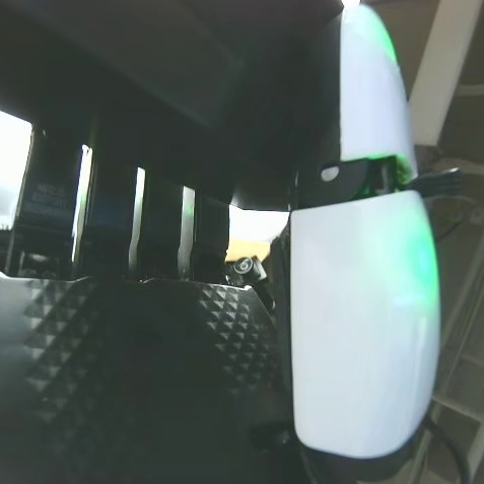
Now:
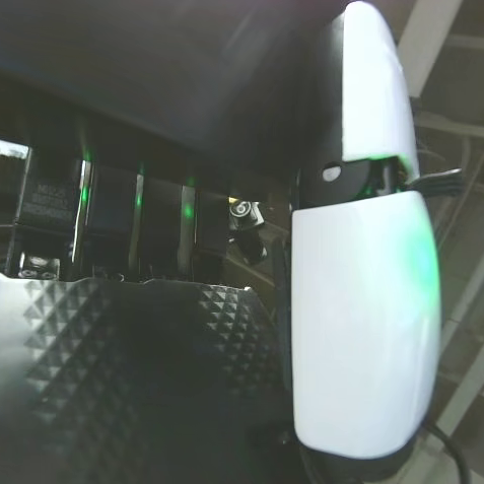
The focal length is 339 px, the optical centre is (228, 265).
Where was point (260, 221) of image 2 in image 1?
[265, 273]
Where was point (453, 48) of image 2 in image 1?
[466, 97]
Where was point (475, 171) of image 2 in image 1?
out of view
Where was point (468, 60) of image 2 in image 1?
out of view
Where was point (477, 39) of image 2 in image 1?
out of view
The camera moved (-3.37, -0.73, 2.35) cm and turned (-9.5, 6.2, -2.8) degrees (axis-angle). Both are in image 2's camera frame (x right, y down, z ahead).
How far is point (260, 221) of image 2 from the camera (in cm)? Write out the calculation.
Same point in image 1: (265, 273)
Lens distortion: small
Without the rotation = (265, 273) rotated by (9.5, -6.2, 2.8) degrees = (229, 217)
Parallax in x = 229 - 260 = -31 px
Pixels from centre = 229 - 228 = 1 px
Depth = (focal length * move right - pixels from centre * move ahead) / parallax = (339 * (-3.37) - 1 * 2.35) / (-31) = (-1142.43 - 2.35) / (-31) = -1144.78 / (-31) = 36.9 cm
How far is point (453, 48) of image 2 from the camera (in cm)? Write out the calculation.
Same point in image 1: (466, 97)
Lens distortion: too large to triangulate
Depth by eye ≈ 183.4 cm
